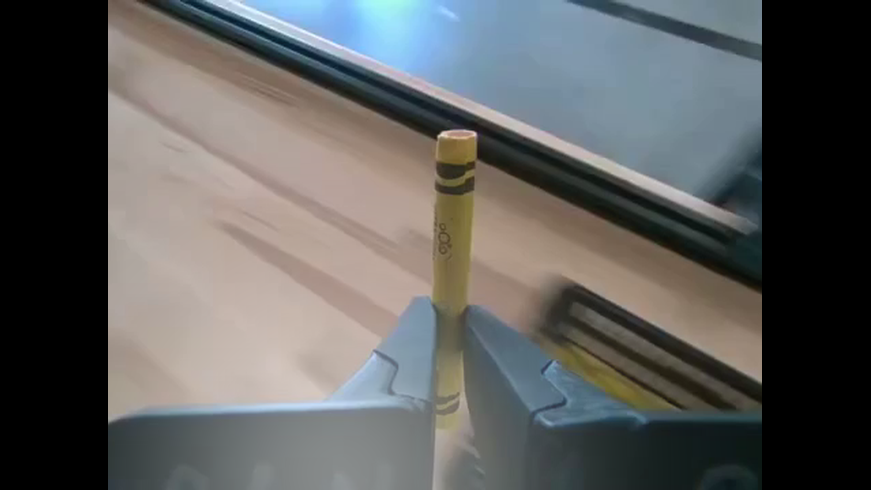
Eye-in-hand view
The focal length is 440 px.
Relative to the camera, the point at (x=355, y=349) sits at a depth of 0.264 metres.
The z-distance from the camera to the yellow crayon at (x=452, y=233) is 0.097 metres.
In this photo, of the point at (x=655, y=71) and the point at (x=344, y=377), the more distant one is the point at (x=655, y=71).
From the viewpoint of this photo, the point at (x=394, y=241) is 0.293 metres away.
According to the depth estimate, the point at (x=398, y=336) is 0.083 metres from the camera.
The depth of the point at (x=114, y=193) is 0.328 metres.
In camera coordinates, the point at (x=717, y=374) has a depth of 0.200 metres.
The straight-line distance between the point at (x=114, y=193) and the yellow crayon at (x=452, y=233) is 0.344 metres.
